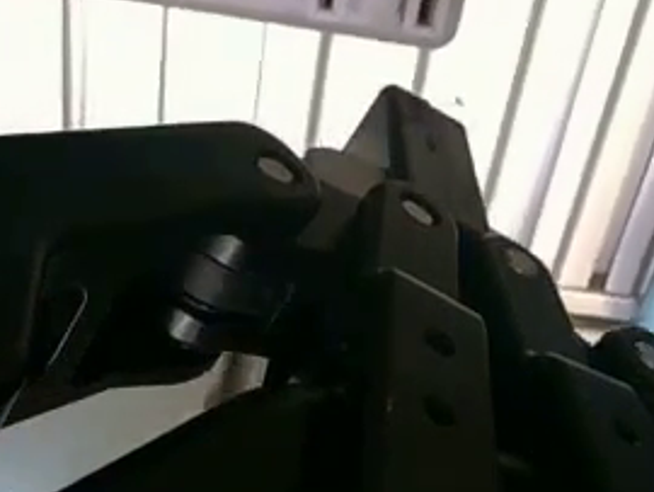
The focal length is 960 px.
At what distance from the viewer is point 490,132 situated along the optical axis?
0.393 m

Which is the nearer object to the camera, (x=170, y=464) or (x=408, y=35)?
(x=170, y=464)

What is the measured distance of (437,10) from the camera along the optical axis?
0.332m

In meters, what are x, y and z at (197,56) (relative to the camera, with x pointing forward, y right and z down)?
(0.380, -0.051, -0.076)

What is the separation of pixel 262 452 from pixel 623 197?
0.356 metres

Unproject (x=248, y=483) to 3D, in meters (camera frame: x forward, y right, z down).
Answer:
(0.077, -0.006, 0.019)

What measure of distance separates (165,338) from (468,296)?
0.122 feet

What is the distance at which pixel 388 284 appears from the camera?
3.81 inches

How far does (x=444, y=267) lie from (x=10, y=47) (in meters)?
0.319

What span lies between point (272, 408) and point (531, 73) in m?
0.315

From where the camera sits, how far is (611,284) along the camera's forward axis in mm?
434

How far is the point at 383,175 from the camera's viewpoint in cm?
13.4

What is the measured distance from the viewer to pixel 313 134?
39.8 centimetres

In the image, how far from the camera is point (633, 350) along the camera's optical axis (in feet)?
0.373

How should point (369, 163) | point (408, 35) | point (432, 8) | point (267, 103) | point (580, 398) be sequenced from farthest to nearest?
point (267, 103), point (408, 35), point (432, 8), point (369, 163), point (580, 398)

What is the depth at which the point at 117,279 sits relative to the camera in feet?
0.324

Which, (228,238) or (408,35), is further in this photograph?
(408,35)

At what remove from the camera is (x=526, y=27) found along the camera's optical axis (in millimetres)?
366

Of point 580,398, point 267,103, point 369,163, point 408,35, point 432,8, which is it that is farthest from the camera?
point 267,103

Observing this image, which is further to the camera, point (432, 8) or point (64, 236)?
point (432, 8)

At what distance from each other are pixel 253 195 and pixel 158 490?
42 mm

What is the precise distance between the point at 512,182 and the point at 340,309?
12.40 inches

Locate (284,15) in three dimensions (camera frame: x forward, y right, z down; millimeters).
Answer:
(360, -16, -88)
